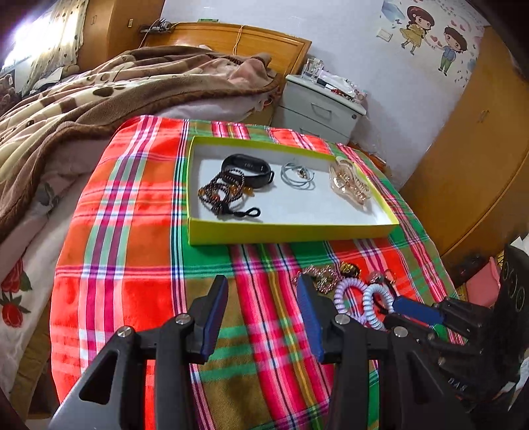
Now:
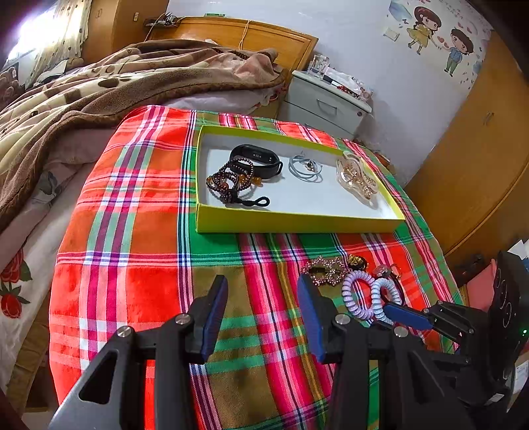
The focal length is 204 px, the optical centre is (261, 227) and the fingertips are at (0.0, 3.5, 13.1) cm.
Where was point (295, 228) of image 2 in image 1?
[286, 237]
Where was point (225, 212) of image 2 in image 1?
[216, 224]
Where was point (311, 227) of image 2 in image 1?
[303, 236]
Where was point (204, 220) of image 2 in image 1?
[196, 233]
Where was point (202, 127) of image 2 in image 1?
[194, 137]
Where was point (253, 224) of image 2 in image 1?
[244, 235]
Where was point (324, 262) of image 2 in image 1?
[315, 271]
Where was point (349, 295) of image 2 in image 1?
[341, 303]
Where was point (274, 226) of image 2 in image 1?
[265, 236]
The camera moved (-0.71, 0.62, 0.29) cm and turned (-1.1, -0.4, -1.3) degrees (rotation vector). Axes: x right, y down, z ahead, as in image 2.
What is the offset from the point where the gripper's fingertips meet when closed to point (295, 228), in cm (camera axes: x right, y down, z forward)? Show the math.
Match in image 1: (286, 237)
Lens distortion: small
Corrected for the turn = (286, 237) rotated by (1.1, 0.4, 1.3) degrees = (287, 234)
Shift in x = 287 - 295 = -8 px, too small to triangulate
Depth by eye ≈ 19.6 cm
Right of the camera = (x - centre x) · depth / focal length = (295 - 261) · 19.6 / 204 = 3.3 cm
Down from the camera = (y - centre y) · depth / focal length = (228 - 227) · 19.6 / 204 = 0.1 cm
From the fingertips = (right, down, depth) - fingertips = (3.3, 0.1, 19.6) - (0.0, 3.5, 13.1) = (3.3, -3.4, 6.5) cm
Between the fingers? no
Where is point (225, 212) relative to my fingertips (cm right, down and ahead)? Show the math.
Match in image 1: (216, 224)
Lens distortion: small
Corrected for the turn = (216, 224) rotated by (1.1, 0.4, 1.3) degrees = (218, 219)
Shift in x = 218 - 225 = -7 px, too small to triangulate
Depth by eye ≈ 15.7 cm
Right of the camera = (x - centre x) · depth / focal length = (225 - 261) · 15.7 / 204 = -2.8 cm
Down from the camera = (y - centre y) · depth / focal length = (212 - 227) · 15.7 / 204 = -1.2 cm
From the fingertips = (right, down, depth) - fingertips = (-2.8, -1.2, 15.7) - (0.0, 3.5, 13.1) = (-2.8, -4.7, 2.6) cm
Between the fingers? no
